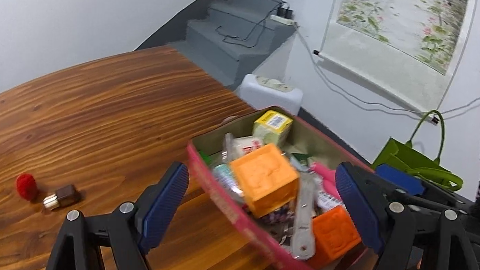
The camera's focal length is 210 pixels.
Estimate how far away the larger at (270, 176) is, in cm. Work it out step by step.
Real size ≈ 5.6 cm
Edge pixels: (242, 191), (292, 166)
Size in the image = √((292 - 242)² + (191 - 166)²) = 56 px
Depth = focal length × real size / size in the image = 210 × 5.6 / 56 = 21.0 cm
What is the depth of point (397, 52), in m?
0.861
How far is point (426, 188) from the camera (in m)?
0.148
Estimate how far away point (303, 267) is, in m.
0.147
